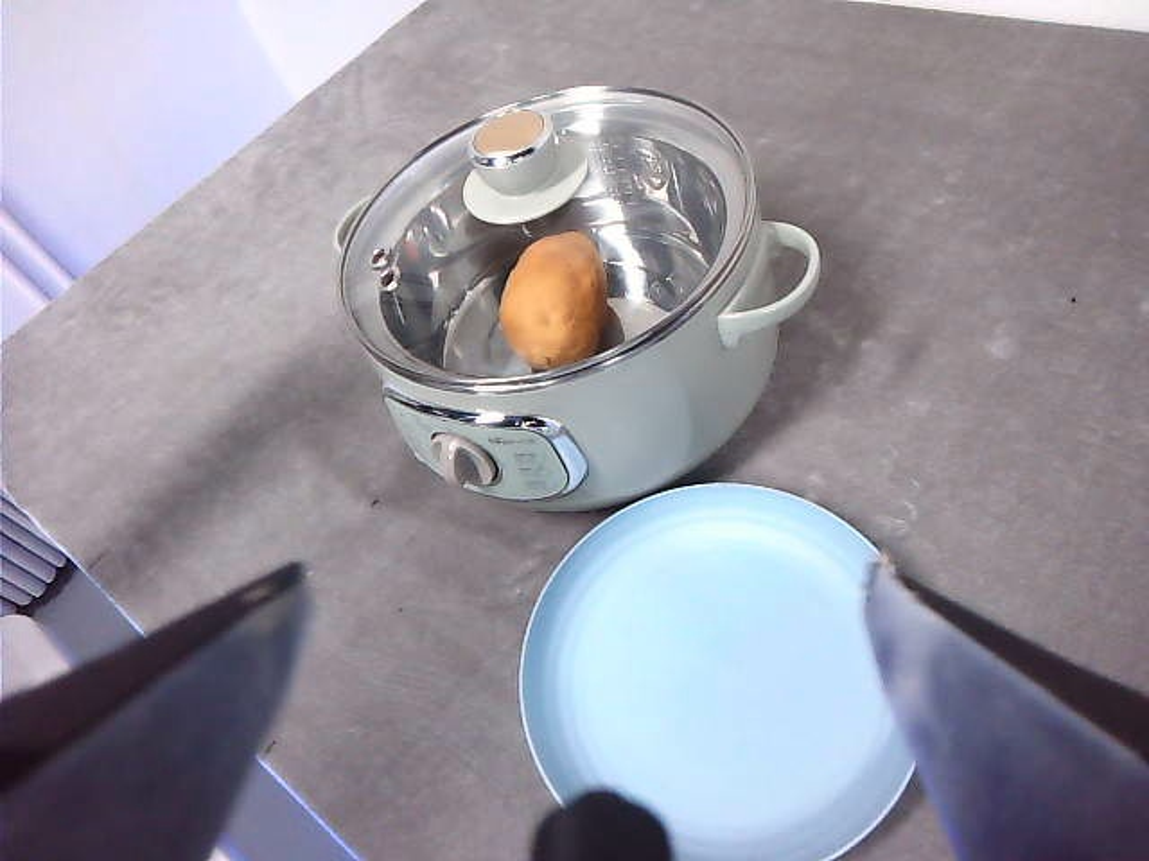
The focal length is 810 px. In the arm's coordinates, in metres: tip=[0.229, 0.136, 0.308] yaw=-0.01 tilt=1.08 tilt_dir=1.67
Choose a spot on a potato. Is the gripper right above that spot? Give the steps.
Potato: at (552, 302)
Spot straight below the gripper: below the image
Offset right in the image: about -0.058 m
Offset up in the image: about 0.292 m
Image right, in the arm's axes = (cos(yaw), sin(yaw)) = (cos(-0.01), sin(-0.01)) = (1.000, -0.010)
Image up, in the arm's axes = (-sin(yaw), cos(yaw)) = (0.010, 1.000)
Move = offset right * image right + offset up * image up = -0.058 * (1.000, -0.010) + 0.292 * (0.010, 1.000) = (-0.055, 0.293) m
Target = tip + move = (0.229, 0.136) + (-0.055, 0.293) = (0.174, 0.429) m
Distance to move = sqrt((-0.055)^2 + 0.293^2) = 0.298 m
Lined up (within 0.02 m)? 0.298 >= 0.02, so no
